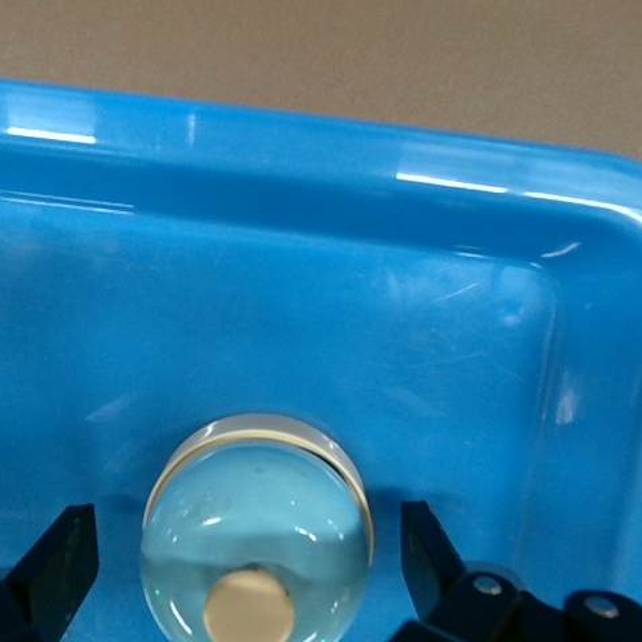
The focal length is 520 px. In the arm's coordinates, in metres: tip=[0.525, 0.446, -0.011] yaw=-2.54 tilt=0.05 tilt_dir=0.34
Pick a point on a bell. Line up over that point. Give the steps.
Bell: pixel (256, 539)
Spot straight below the gripper: (248, 511)
Offset right in the image ≈ 0.007 m
Offset up in the image ≈ 0.015 m (measured parallel to the ground, though from here the point appears below the landing spot)
Image right, in the arm's axes = (cos(yaw), sin(yaw)) = (cos(-2.54), sin(-2.54)) = (-0.824, -0.566)
Image up, in the arm's axes = (-sin(yaw), cos(yaw)) = (0.566, -0.824)
Move = offset right × image right + offset up × image up = 0.007 × (-0.824, -0.566) + 0.015 × (0.566, -0.824) = (0.003, -0.016) m
New position = tip + move = (0.525, 0.446) + (0.003, -0.016) = (0.528, 0.430) m
Length of the move = √(0.003² + (-0.016)²) = 0.016 m
Already lined up (within 0.02 m)? 0.016 < 0.02, so yes
